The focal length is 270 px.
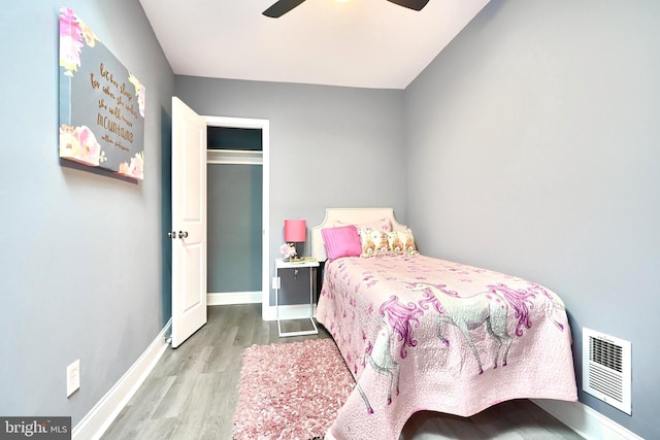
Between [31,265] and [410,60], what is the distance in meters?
3.11

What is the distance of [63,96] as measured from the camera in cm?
113

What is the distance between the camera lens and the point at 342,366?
2.00m

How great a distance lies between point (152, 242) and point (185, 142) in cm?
95

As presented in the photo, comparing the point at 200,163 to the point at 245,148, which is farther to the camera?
the point at 245,148

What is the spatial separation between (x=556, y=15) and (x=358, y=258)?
2127 mm

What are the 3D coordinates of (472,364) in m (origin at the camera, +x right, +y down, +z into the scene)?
(0.68, 0.68, 1.29)

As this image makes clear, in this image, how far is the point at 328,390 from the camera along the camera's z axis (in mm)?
1706

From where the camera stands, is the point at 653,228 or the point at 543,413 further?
the point at 543,413

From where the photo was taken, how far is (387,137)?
3.33 meters

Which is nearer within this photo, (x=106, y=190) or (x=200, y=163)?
(x=106, y=190)

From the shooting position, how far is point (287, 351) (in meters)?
2.23

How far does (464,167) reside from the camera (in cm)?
231

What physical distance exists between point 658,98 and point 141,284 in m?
3.00

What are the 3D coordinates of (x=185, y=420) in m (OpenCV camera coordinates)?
(-0.78, 1.08, 1.46)

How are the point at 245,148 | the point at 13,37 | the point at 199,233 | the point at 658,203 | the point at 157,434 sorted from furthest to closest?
the point at 245,148, the point at 199,233, the point at 157,434, the point at 658,203, the point at 13,37

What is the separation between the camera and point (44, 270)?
106 cm

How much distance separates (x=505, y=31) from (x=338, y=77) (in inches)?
63.8

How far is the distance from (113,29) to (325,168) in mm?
2064

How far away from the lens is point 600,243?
4.37 feet

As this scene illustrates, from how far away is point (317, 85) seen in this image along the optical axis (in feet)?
10.4

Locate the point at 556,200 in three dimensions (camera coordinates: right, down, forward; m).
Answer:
(1.28, -0.11, 1.54)

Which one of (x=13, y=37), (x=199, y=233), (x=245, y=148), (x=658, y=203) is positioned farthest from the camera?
(x=245, y=148)
